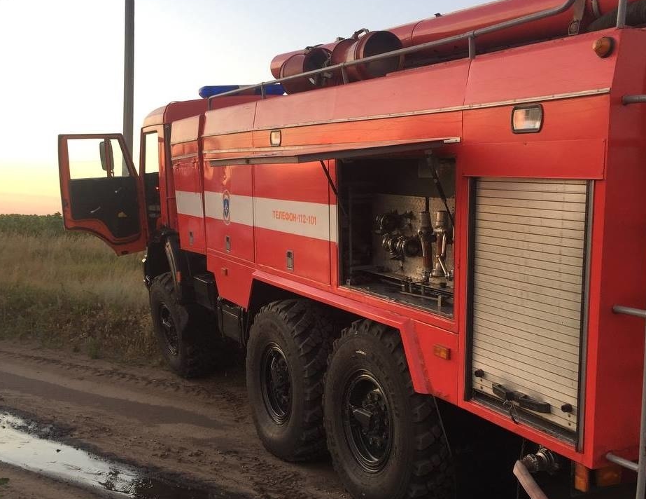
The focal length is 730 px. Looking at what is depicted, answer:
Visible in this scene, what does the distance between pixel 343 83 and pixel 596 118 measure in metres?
2.38

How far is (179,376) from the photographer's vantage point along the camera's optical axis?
8.24 meters

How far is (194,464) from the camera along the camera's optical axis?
569 cm

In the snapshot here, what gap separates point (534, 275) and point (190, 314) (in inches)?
210

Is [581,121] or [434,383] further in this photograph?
[434,383]

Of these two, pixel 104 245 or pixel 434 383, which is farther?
pixel 104 245

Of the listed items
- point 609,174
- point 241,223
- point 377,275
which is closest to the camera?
point 609,174

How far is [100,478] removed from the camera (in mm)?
5459

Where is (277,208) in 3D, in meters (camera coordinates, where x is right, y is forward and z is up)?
(-0.35, 5.71, 0.32)

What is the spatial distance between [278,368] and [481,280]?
2579 millimetres

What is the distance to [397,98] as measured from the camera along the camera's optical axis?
14.1ft

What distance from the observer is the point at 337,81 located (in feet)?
18.7

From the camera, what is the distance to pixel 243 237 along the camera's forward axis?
6363 millimetres

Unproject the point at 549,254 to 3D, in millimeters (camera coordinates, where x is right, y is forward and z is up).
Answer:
(992, 3172, -23)

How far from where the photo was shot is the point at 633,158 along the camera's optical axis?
292 cm

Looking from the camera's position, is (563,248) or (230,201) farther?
(230,201)

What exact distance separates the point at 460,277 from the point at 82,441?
403 cm

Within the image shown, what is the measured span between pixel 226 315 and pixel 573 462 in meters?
4.09

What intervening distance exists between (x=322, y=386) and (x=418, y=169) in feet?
5.74

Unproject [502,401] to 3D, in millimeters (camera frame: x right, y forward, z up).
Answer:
(875, 3518, -743)

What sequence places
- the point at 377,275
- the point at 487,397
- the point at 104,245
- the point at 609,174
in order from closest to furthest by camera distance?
the point at 609,174, the point at 487,397, the point at 377,275, the point at 104,245

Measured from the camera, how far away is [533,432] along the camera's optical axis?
3.27 metres

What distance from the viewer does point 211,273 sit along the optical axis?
24.9ft
